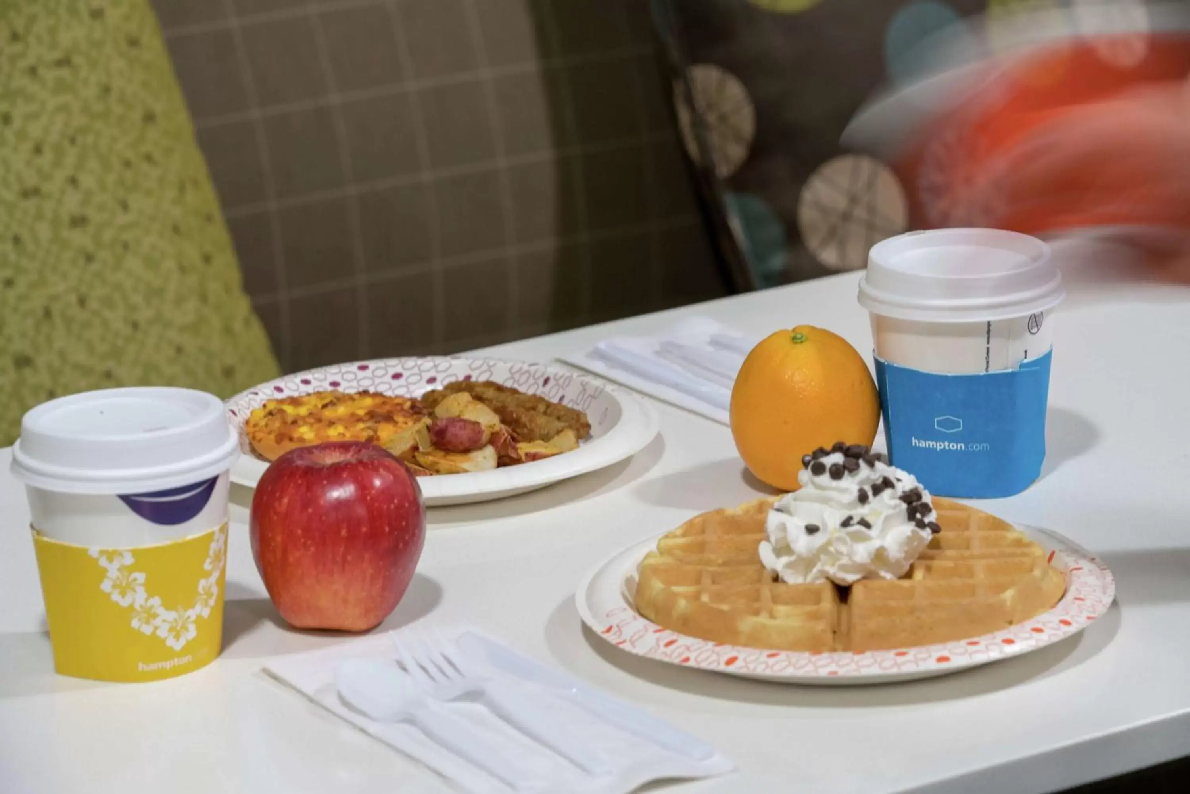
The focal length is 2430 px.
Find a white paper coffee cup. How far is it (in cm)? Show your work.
Pixel: (129, 526)
Edge pixels: (124, 390), (136, 679)
Apparent span = √((136 − 124)² + (679 − 390)²) = 289 px
True span ≈ 11.8 cm
Depth = focal length × true span / apparent span = 2430 × 11.8 / 289 = 99.2 cm
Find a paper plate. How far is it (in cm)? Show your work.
Pixel: (841, 668)
Edge pixels: (599, 635), (1108, 606)
Apparent span = √((1108 − 599)² + (635 − 606)²) = 510 px
True span ≈ 20.6 cm
Depth = focal length × true span / apparent span = 2430 × 20.6 / 510 = 98.2 cm
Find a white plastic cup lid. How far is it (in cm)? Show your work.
Pixel: (124, 442)
Edge pixels: (12, 449), (233, 432)
Apparent span = √((233 − 12)² + (449 − 432)²) = 222 px
True span ≈ 9.0 cm
Depth = focal length × true span / apparent span = 2430 × 9.0 / 222 = 98.5 cm
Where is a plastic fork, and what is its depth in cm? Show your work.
Pixel: (492, 693)
Edge pixels: (389, 636), (611, 771)
Apparent span = √((611 − 389)² + (771 − 636)²) = 260 px
True span ≈ 10.4 cm
Depth = focal length × true span / apparent span = 2430 × 10.4 / 260 = 97.2 cm
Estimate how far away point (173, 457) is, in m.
0.984
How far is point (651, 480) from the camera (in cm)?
124.8
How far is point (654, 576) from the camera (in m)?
1.025
